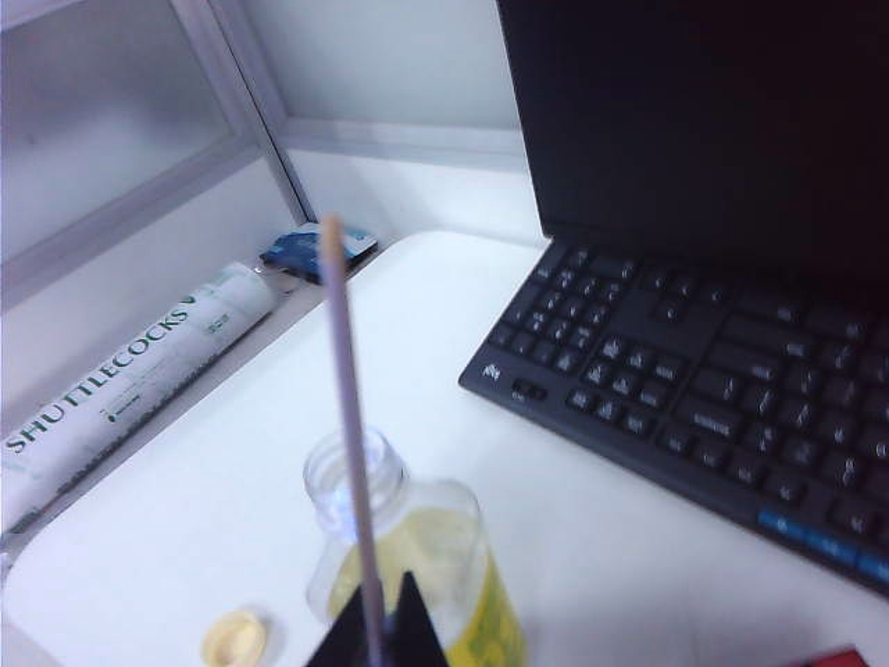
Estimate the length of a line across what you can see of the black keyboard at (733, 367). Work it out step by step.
Actual size ≈ 13.3 cm
Edge pixels: (673, 489), (772, 289)
Apparent size = √((772 − 673)² + (489 − 289)²) = 223 px
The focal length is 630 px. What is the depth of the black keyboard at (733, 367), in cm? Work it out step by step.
Distance = focal length × actual size / apparent size = 630 × 13.3 / 223 = 37.6 cm
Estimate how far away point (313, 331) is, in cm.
57.6
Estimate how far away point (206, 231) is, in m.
0.75
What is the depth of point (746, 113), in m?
0.30
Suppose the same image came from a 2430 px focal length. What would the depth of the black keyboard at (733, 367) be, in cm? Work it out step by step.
Distance = focal length × actual size / apparent size = 2430 × 13.3 / 223 = 144.9 cm
